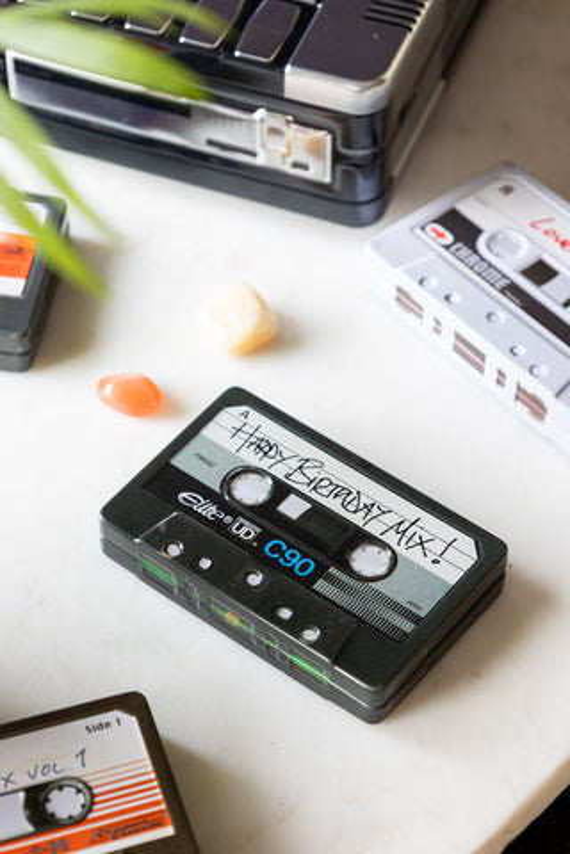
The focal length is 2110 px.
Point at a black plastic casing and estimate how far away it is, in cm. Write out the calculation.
Location: (344, 637)
Opposite edges: (105, 506), (447, 648)
Apparent size = sqrt((447 - 105)^2 + (648 - 506)^2) = 370 px
Physical size: about 10.2 cm
Distance = focal length * physical size / apparent size = 2110 * 10.2 / 370 = 58.2 cm
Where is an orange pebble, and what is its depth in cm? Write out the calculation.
Location: (129, 394)
Opposite edges: (97, 386), (161, 399)
Apparent size = sqrt((161 - 97)^2 + (399 - 386)^2) = 65 px
Physical size: about 2.0 cm
Distance = focal length * physical size / apparent size = 2110 * 2.0 / 65 = 64.9 cm
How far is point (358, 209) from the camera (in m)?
0.682
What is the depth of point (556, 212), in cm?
67.0
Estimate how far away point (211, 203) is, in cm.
69.9
